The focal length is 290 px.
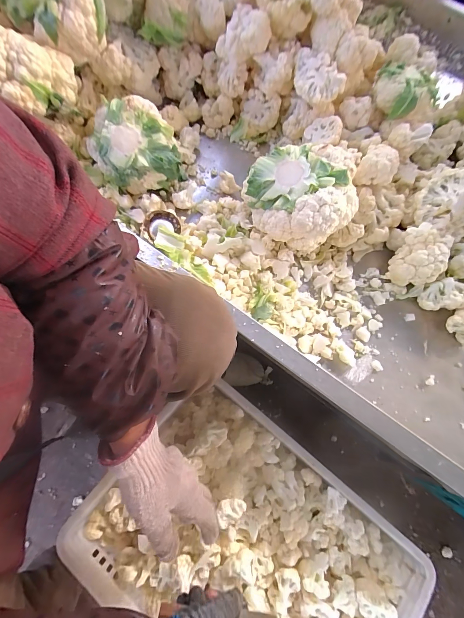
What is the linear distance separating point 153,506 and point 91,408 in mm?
120

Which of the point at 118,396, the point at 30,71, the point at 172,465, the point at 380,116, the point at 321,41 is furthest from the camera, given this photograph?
the point at 380,116

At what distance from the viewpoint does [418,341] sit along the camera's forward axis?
0.538m

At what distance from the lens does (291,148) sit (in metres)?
0.486

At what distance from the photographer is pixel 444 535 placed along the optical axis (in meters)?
0.704

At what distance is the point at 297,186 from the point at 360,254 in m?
0.205

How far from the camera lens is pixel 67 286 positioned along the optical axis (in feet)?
0.832

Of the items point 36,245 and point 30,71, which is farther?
point 30,71

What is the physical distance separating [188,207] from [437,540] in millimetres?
961

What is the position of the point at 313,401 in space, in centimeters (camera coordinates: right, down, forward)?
(21.9, 24.7, 78.5)

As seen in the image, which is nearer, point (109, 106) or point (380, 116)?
point (109, 106)

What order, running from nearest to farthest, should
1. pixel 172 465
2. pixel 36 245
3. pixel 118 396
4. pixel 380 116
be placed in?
pixel 36 245 < pixel 118 396 < pixel 172 465 < pixel 380 116

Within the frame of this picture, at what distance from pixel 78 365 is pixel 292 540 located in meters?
0.447

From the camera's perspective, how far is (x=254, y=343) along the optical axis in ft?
1.465

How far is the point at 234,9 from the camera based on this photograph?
1.760 ft

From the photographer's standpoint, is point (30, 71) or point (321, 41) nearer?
point (30, 71)

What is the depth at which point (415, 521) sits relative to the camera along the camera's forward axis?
2.353ft

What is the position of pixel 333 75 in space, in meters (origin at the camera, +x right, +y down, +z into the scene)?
(0.196, -0.448, 0.548)

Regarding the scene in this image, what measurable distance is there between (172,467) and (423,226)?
1.776 ft

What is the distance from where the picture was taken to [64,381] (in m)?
0.285

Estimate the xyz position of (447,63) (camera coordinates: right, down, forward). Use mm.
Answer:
(621, -706, 809)

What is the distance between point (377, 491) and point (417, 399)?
1.283 ft

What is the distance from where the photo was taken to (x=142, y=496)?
1.001 ft
